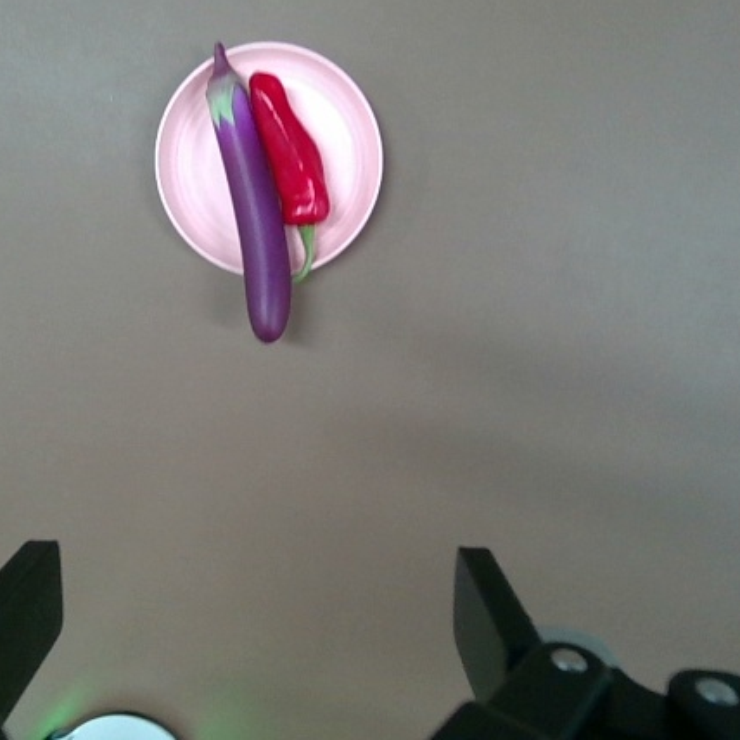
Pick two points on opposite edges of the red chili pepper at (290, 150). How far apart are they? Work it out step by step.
Physical size ~ 14.5 cm
Opposite edges: (271, 74), (314, 244)
Apparent size = sqrt((314 - 271)**2 + (244 - 74)**2) = 175 px
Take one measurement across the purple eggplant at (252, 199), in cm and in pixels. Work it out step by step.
Physical size ~ 24.8 cm
Opposite edges: (222, 46), (279, 336)
Apparent size = sqrt((279 - 222)**2 + (336 - 46)**2) = 296 px
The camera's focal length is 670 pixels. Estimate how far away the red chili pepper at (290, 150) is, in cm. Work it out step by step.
Depth = focal length * physical size / apparent size = 670 * 14.5 / 175 = 55.5 cm
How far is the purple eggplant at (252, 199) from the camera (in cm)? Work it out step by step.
Depth = focal length * physical size / apparent size = 670 * 24.8 / 296 = 56.1 cm
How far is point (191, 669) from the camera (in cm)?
70.3
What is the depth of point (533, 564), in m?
0.671
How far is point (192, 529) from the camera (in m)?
0.674
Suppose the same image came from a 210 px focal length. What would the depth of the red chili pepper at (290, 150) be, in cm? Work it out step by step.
Depth = focal length * physical size / apparent size = 210 * 14.5 / 175 = 17.4 cm
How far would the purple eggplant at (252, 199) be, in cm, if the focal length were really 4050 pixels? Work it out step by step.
Depth = focal length * physical size / apparent size = 4050 * 24.8 / 296 = 339.3 cm
